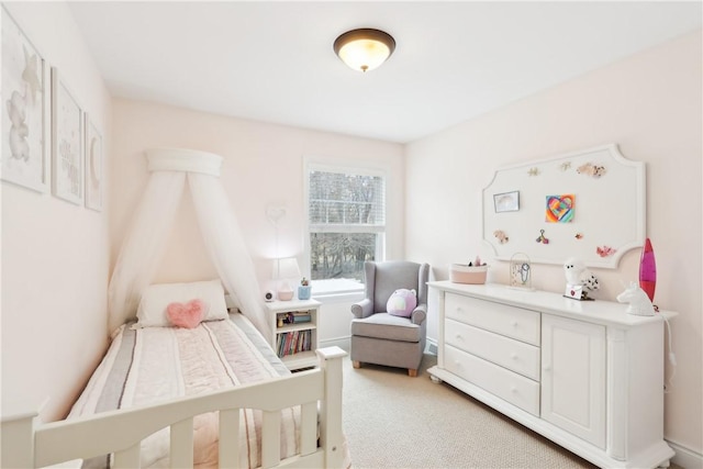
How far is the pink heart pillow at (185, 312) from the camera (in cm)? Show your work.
Edge pixels: (165, 314), (204, 314)
Actual size ≈ 31.4 cm
Size in pixels = 204 - 165 = 39 px
Focal length ≈ 320 px
Distance = focal length × actual size / size in pixels = 320 × 31.4 / 39 = 257.6 cm
